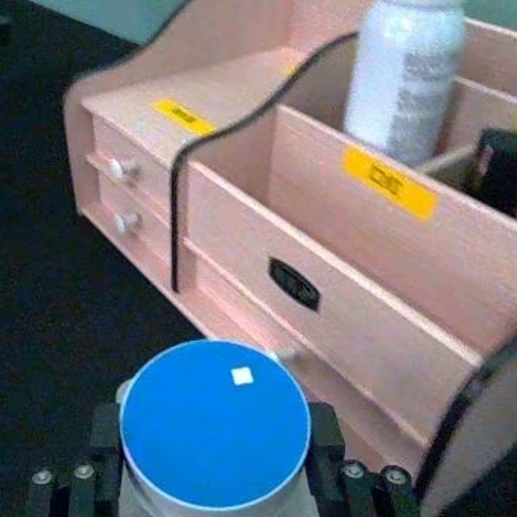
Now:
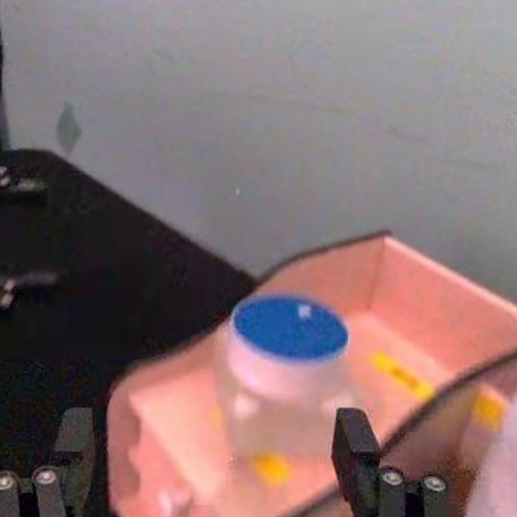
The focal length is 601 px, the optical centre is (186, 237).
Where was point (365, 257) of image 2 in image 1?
out of view
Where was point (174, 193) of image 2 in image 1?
[119, 3]
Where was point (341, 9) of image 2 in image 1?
out of view
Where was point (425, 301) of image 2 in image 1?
[331, 19]
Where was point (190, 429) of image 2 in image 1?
[134, 113]
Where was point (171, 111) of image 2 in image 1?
out of view
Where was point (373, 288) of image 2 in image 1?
[290, 21]
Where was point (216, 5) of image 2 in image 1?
out of view
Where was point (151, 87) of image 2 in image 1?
out of view
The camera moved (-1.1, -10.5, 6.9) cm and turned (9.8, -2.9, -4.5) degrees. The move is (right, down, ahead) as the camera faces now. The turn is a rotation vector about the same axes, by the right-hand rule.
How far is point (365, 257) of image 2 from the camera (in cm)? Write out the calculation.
Match in image 1: out of view, so can't triangulate
Depth ≈ 36.2 cm
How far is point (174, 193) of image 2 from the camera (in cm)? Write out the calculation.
Match in image 1: (119, 3)
Lens distortion: small
With the camera's turn undone = (119, 3) rotated by (-9.8, 2.9, 4.5) degrees = (166, 112)
Disparity in y = 112 − 193 = -81 px
Pixels from centre = 112 − 237 = -125 px
Depth = (focal length × move down − pixels from centre × move ahead) ÷ disparity = (601 × (-10.5) − (-125) × 6.9) ÷ (-81) = (-6310.5 − (-862.5)) ÷ (-81) = -5448 ÷ (-81) = 67.3 cm
